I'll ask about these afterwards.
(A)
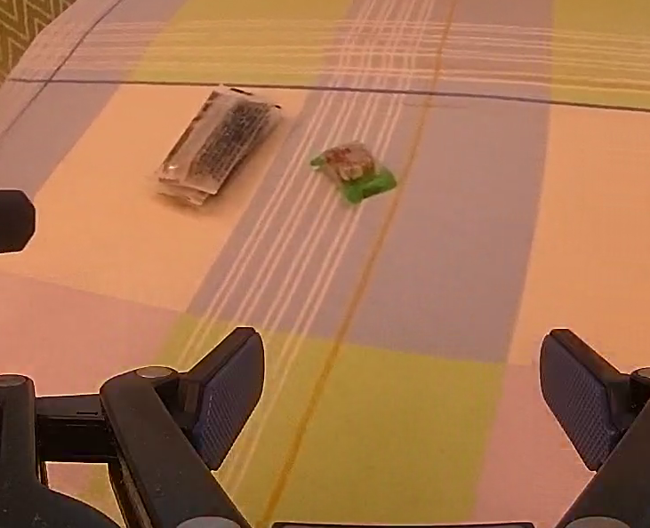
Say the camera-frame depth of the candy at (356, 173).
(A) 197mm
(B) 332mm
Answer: B
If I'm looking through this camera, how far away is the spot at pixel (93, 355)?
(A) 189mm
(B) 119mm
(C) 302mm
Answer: C
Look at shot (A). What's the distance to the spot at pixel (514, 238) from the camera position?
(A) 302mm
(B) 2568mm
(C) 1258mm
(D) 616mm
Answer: A
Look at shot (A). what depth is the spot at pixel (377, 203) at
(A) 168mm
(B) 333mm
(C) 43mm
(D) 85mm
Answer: B
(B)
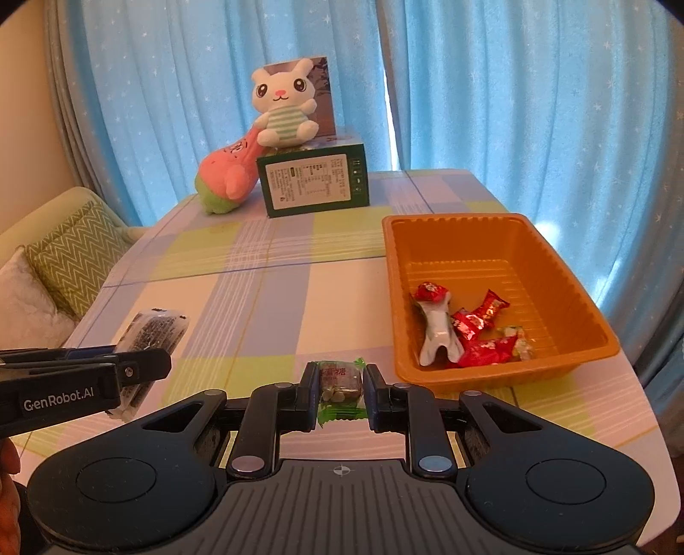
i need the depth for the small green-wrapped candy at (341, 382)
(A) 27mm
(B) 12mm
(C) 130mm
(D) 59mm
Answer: C
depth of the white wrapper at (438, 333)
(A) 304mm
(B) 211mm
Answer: A
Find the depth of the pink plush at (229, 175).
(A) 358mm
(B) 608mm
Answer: B
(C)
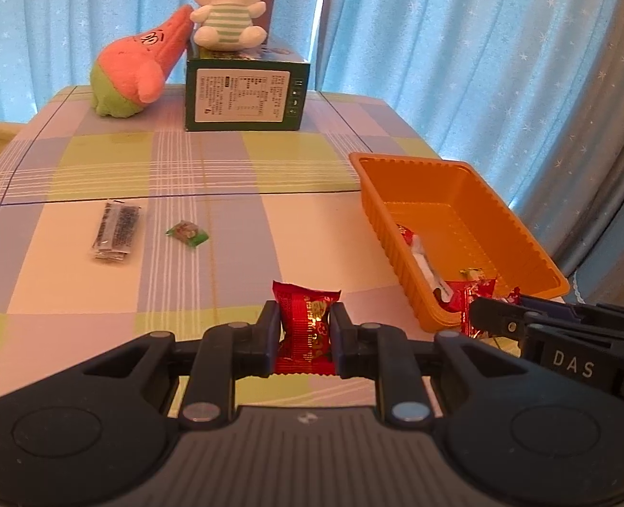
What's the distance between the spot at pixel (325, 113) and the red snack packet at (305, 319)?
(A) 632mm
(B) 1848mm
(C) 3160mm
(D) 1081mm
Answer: A
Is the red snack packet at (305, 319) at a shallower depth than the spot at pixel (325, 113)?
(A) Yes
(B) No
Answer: A
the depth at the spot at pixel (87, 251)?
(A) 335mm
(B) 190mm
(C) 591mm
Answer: A
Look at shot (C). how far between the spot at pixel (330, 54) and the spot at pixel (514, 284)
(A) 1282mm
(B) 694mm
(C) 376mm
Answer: B
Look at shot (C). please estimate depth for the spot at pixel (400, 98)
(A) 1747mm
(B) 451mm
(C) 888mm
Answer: C
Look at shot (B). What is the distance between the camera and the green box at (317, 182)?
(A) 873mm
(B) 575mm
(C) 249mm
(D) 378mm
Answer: B
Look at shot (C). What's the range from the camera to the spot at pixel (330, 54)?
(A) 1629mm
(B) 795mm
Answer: B
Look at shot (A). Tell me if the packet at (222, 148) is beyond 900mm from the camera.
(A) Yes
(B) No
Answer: B
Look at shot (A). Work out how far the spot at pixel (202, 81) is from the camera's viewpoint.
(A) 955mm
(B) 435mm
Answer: B
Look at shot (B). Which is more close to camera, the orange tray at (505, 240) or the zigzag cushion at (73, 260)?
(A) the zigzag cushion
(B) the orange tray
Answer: B
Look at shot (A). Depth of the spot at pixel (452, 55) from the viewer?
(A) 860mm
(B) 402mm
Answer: B
